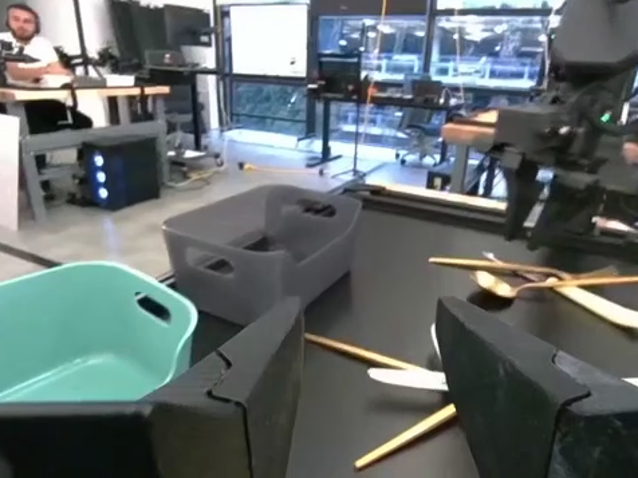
the teal bin seen at (73,335) side relative to gripper (left/right): left
claw tip to the gold utensil handle seen at (358,352) distance (cm): 27
Image up/down needed from the gripper's centerline for the teal bin seen at (73,335): down
viewer distance to the teal bin seen at (73,335) (cm): 32
